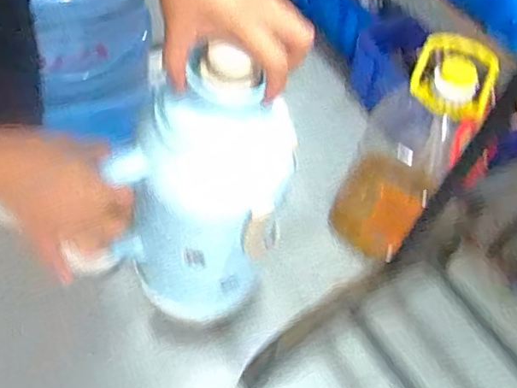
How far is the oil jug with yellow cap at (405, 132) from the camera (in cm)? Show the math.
Opposite edges: (479, 42), (343, 242)
Actual size ≈ 33.4 cm
Size in the image = √((479 − 343)² + (242 − 42)²) = 242 px
Focal length ≈ 510 px
Depth = focal length × actual size / size in the image = 510 × 33.4 / 242 = 70.4 cm
